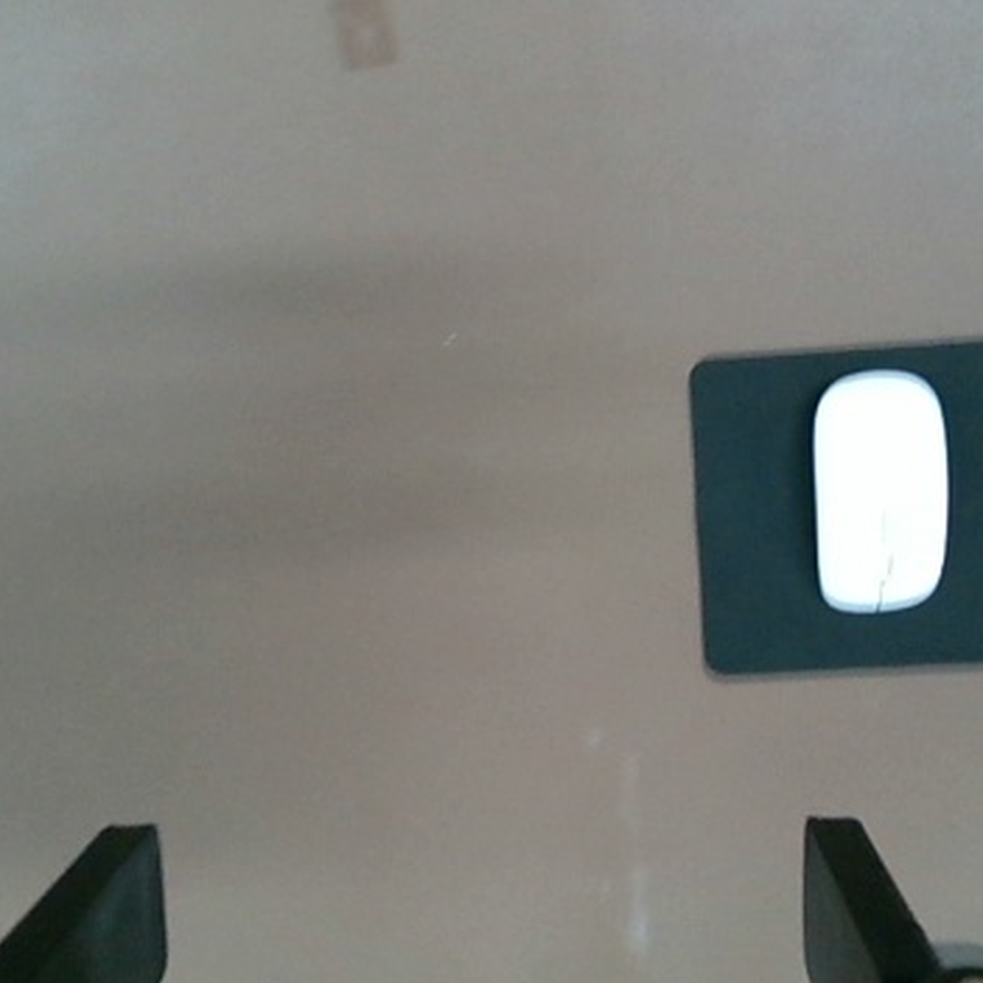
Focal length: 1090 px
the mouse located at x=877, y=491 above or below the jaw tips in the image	above
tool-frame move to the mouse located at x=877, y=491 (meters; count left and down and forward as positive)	(-0.152, -0.007, +0.321)
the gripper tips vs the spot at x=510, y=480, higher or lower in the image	lower
